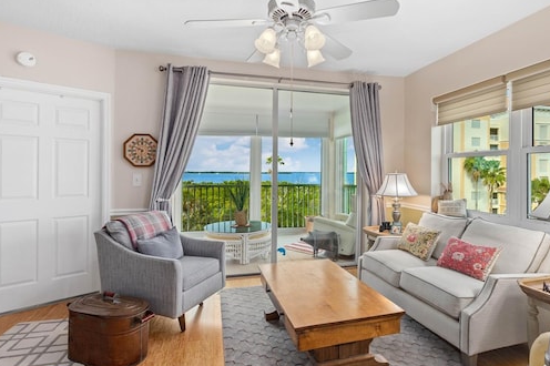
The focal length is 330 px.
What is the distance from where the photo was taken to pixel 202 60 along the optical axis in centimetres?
377

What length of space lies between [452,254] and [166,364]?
88.2 inches

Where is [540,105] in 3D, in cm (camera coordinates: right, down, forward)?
(222, -64, 259)

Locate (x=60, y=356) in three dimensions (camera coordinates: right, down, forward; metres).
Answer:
(-1.43, 1.16, 2.38)

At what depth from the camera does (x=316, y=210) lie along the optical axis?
4.32 meters

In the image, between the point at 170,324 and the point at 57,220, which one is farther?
the point at 57,220

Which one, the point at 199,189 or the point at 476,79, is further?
the point at 199,189

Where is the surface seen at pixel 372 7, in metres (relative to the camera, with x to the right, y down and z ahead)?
(0.56, -1.01, 1.81)

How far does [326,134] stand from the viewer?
431 centimetres

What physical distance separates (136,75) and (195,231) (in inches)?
73.4

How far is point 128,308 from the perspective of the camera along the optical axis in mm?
2222

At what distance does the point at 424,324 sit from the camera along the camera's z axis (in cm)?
237

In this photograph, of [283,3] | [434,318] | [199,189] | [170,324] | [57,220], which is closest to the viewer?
[283,3]

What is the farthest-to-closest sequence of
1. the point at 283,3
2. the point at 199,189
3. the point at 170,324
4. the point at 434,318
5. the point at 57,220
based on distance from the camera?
the point at 199,189 > the point at 57,220 > the point at 170,324 > the point at 434,318 > the point at 283,3

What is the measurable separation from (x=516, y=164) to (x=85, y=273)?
168 inches

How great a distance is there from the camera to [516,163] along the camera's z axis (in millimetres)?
2807

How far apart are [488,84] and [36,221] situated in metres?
4.42

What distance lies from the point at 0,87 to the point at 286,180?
9.50ft

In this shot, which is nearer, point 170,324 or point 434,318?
point 434,318

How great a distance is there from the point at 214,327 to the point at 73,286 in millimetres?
1680

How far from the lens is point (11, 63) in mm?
3010

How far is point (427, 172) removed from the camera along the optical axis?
12.8ft

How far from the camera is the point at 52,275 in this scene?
3345 mm
